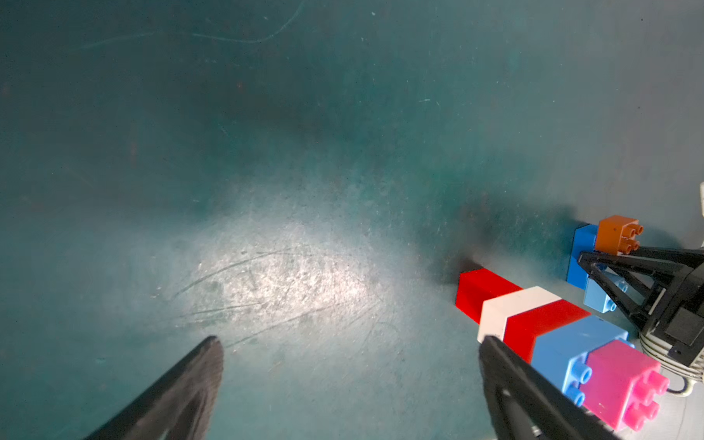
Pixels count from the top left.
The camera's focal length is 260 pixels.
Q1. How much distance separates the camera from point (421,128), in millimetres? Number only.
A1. 178

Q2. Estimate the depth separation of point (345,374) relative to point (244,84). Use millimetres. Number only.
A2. 76

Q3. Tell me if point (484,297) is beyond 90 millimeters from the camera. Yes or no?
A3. Yes

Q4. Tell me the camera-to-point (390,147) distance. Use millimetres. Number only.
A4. 172

